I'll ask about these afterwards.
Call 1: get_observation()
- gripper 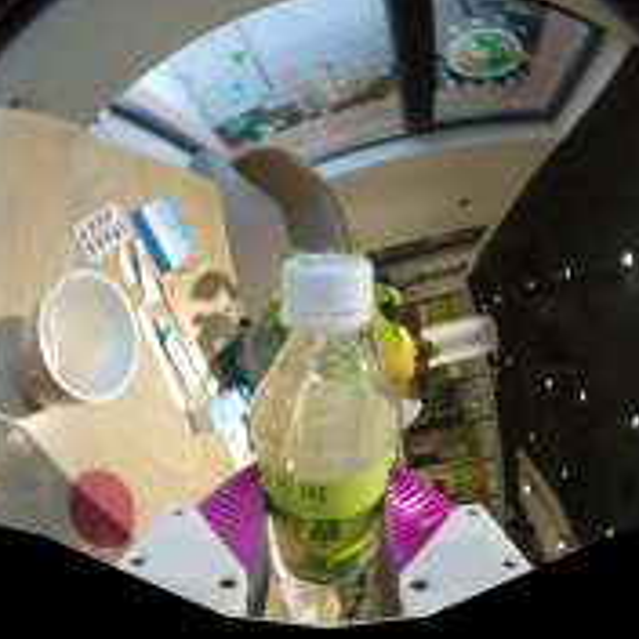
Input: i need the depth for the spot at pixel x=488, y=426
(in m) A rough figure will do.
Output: 5.4 m
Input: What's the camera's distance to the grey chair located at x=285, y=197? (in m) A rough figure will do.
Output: 1.4 m
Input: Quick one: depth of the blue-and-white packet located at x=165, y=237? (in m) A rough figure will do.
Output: 0.4 m
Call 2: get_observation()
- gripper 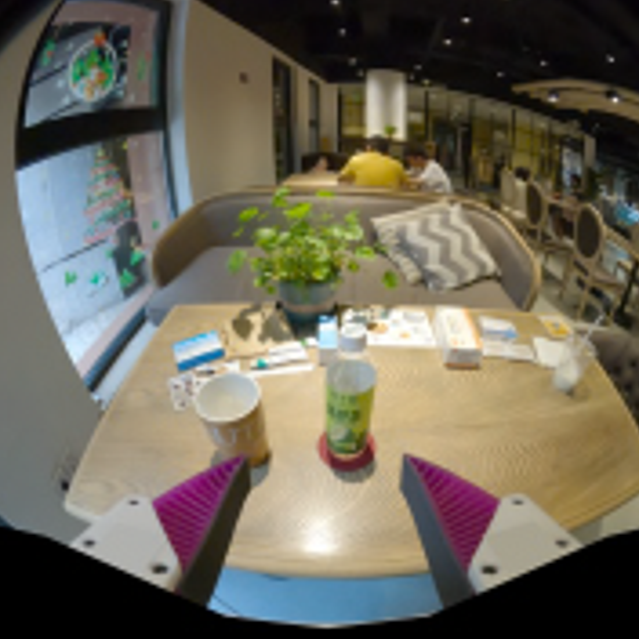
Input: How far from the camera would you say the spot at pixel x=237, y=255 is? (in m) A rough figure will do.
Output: 0.6 m
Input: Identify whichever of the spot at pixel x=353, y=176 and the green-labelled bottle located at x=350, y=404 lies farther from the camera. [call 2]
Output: The spot at pixel x=353, y=176
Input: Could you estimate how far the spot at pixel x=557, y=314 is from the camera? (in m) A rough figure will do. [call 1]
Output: 3.1 m
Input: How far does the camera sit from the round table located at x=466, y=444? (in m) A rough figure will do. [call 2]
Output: 0.4 m
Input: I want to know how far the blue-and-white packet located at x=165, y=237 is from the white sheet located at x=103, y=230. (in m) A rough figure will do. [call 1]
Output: 0.1 m
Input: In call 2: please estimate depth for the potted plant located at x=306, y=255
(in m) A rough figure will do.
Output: 0.6 m
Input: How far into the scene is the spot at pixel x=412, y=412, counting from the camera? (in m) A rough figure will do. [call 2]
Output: 0.5 m
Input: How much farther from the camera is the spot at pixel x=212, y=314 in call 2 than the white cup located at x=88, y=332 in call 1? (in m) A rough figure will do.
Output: 0.6 m
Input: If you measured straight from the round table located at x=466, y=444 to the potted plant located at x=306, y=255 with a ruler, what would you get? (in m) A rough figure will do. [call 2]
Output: 0.5 m
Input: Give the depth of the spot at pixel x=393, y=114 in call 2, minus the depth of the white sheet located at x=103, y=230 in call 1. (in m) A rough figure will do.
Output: 4.0 m
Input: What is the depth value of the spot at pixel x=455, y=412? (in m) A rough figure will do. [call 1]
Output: 5.6 m
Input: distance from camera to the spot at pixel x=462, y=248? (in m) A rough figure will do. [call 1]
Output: 4.5 m
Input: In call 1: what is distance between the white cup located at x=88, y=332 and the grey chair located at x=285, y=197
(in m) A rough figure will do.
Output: 1.4 m
